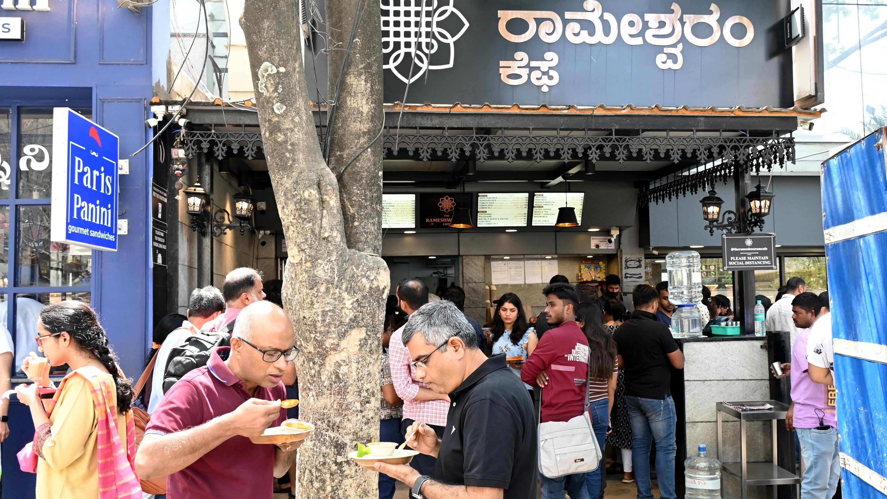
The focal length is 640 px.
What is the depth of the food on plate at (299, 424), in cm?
237.9
